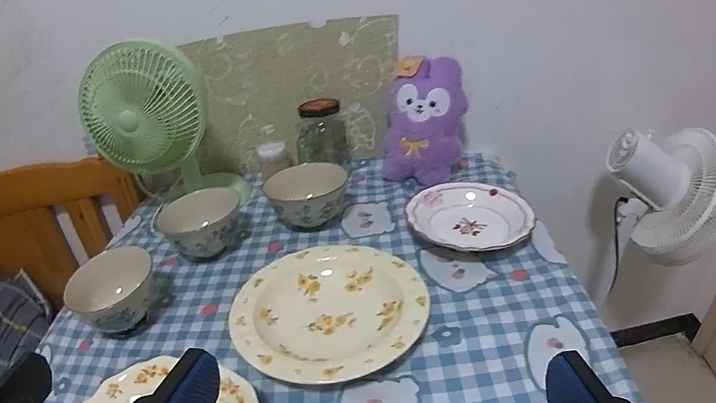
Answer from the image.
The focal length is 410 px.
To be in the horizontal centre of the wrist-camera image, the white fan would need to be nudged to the left.
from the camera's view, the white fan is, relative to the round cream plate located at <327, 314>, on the right.
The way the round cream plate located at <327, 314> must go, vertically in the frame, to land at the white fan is up.
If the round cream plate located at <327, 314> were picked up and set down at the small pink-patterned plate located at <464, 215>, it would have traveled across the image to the right.
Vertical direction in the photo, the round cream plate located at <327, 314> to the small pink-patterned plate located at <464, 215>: up.
